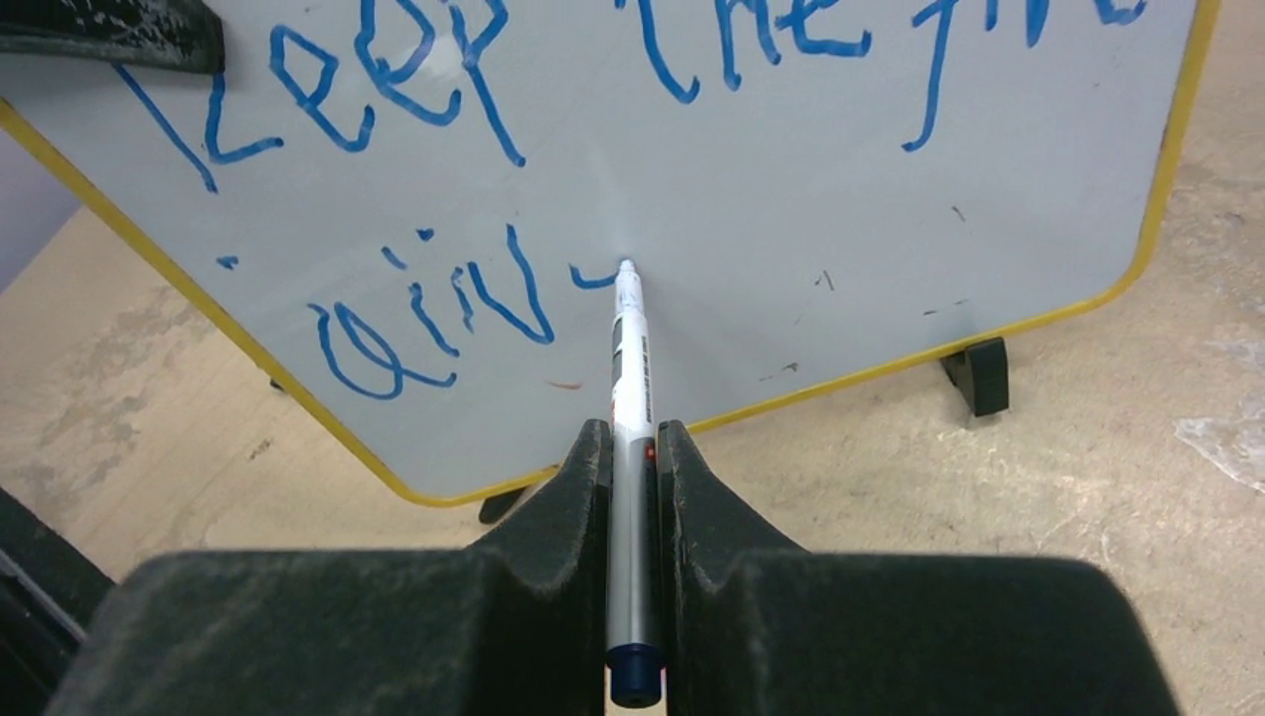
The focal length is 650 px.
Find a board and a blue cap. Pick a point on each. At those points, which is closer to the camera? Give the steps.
Board: at (871, 172), depth: about 19.3 cm
Blue cap: at (634, 660), depth: about 9.0 cm
Comparison: 9.0 < 19.3
Answer: blue cap
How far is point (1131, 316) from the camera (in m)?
0.251
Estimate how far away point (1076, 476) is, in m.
0.231
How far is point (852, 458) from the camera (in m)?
0.257
